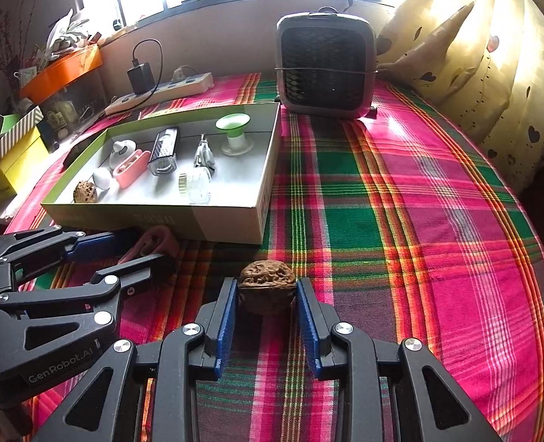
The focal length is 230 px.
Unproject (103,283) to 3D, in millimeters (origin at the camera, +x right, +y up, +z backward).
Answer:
(-79, -29, -86)

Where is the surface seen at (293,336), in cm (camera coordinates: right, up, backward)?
(1.2, -5.9, -11.0)

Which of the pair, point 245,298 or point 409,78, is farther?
point 409,78

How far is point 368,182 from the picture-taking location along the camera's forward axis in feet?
0.594

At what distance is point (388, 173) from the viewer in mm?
189

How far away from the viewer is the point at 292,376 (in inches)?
3.76

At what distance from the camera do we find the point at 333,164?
198 millimetres

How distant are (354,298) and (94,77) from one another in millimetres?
769

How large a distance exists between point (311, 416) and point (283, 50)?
31.0 centimetres

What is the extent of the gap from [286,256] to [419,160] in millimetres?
177

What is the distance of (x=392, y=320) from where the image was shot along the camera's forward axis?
0.108m

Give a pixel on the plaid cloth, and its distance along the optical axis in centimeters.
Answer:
(398,237), 14.3 centimeters

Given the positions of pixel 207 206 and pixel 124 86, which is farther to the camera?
pixel 124 86

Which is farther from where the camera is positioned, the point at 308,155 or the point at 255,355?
the point at 308,155

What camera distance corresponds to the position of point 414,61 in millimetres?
321

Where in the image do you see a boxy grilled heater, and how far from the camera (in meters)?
(325, 66), 0.205 meters

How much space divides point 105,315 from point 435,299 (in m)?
0.172

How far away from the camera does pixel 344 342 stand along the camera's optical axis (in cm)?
7.0

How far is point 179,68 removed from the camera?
15.23 inches
